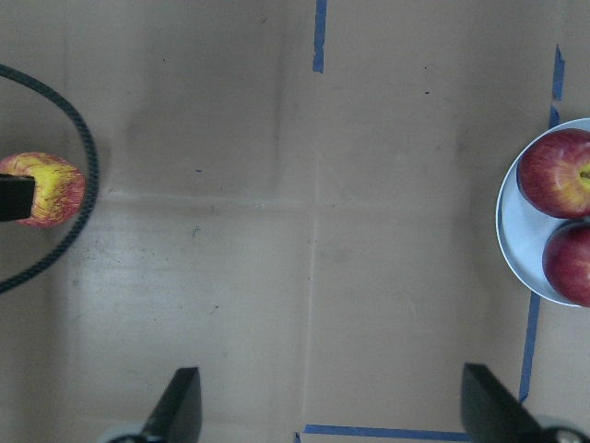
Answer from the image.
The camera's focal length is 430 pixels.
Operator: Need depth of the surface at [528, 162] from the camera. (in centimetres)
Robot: about 37.6 centimetres
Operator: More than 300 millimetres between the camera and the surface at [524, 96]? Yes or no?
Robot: yes
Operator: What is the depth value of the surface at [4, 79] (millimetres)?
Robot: about 422 millimetres
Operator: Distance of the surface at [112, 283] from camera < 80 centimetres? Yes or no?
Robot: yes
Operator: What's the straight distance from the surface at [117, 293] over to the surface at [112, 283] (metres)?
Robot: about 0.011 metres
